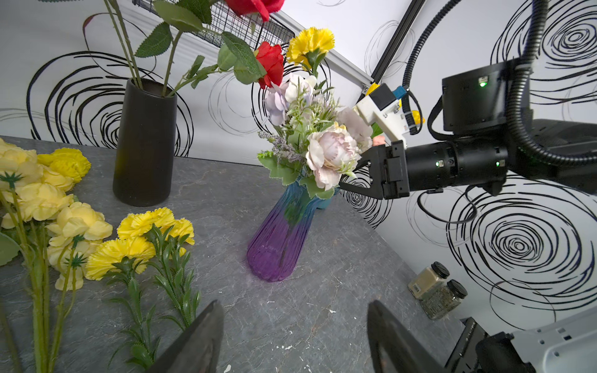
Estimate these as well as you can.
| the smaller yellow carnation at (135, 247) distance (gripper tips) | 31 cm |
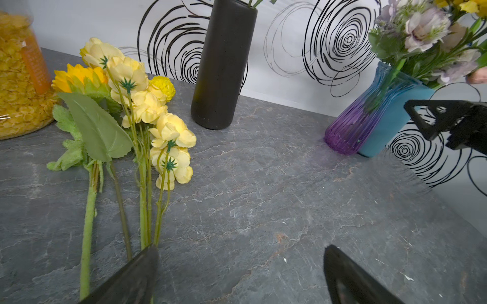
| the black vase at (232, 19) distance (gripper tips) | 29 cm |
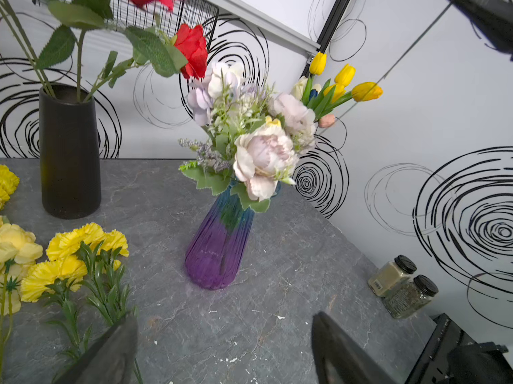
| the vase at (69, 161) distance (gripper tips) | 39 cm |
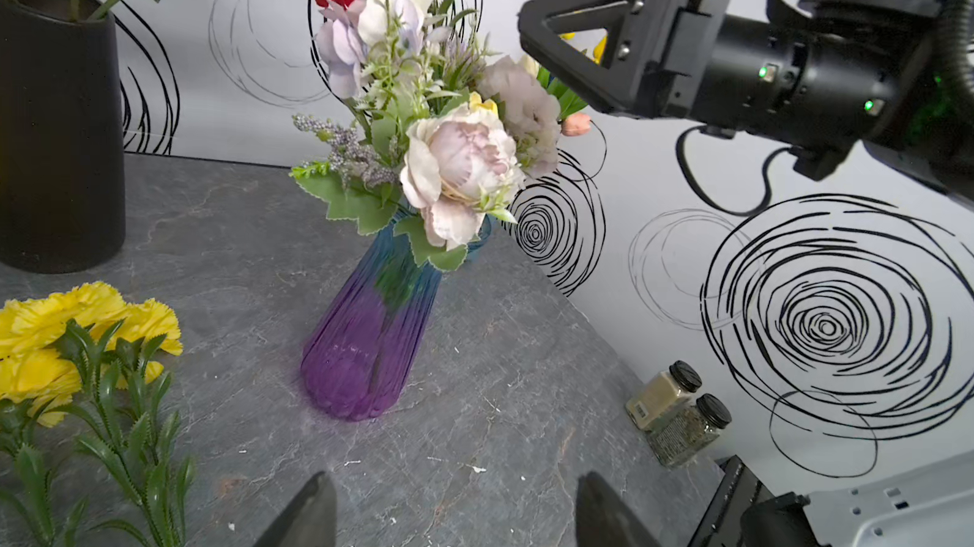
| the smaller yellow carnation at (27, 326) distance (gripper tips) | 31 cm |
